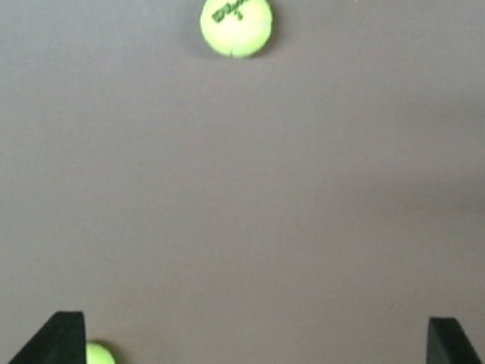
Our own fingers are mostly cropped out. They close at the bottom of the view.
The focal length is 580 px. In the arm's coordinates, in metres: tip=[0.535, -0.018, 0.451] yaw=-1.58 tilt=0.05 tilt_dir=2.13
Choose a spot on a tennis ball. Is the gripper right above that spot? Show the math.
Tennis ball: at (237, 12)
Going straight down, the gripper lands at: (301, 140)
Gap right in the picture ≈ -0.054 m
Gap up in the picture ≈ 0.130 m
Picture right, in the arm's axes = (cos(yaw), sin(yaw)) = (cos(-1.58), sin(-1.58)) = (-0.009, -1.000)
Picture up, in the arm's axes = (-sin(yaw), cos(yaw)) = (1.000, -0.009)
Move = gap right * picture right + gap up * picture up = -0.054 * (-0.009, -1.000) + 0.130 * (1.000, -0.009) = (0.130, 0.053) m
Goal = tip + move = (0.535, -0.018) + (0.130, 0.053) = (0.665, 0.035) m
Length of the move = sqrt(0.130^2 + 0.053^2) = 0.140 m
Lined up (within 0.02 m)? 0.140 >= 0.02, so no
